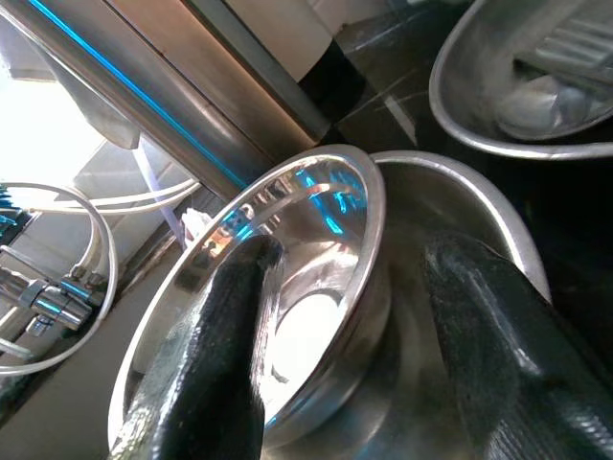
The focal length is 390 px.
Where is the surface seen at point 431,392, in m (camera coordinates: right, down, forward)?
(0.040, 0.053, 0.117)

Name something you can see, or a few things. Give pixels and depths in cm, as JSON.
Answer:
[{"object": "wider steel dish", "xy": [478, 216], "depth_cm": 11.8}]

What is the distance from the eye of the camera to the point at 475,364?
67mm

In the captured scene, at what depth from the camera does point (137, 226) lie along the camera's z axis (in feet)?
1.508

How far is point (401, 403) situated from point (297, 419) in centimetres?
3.4

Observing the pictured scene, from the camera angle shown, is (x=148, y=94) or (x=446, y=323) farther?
(x=148, y=94)

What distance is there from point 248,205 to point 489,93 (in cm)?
12.8

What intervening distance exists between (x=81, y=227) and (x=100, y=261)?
0.183 ft

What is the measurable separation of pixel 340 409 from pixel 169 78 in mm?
210

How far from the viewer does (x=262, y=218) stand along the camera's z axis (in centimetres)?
20.3

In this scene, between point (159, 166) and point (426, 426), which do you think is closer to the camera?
point (426, 426)

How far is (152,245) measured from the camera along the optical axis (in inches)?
17.98

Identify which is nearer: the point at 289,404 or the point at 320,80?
the point at 289,404

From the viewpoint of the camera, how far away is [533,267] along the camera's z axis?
8.6cm

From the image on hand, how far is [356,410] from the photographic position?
4.94 inches

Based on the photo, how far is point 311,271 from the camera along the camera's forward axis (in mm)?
188

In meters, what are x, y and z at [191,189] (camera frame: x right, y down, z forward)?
(-0.123, -0.039, 0.409)

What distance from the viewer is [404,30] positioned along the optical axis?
30.5 centimetres
